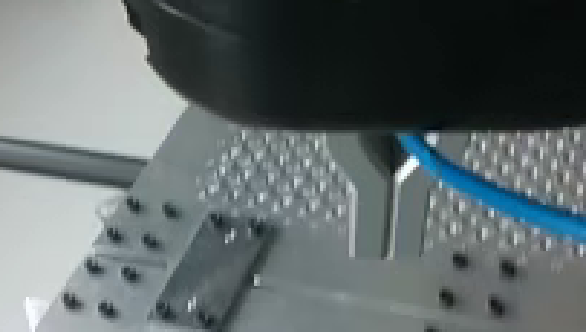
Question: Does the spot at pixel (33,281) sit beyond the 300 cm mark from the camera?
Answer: No

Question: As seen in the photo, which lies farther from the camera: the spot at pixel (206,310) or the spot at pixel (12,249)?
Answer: spot at pixel (12,249)

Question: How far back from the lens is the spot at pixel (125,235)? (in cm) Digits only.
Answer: 62

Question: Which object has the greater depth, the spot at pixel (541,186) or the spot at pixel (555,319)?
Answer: spot at pixel (541,186)

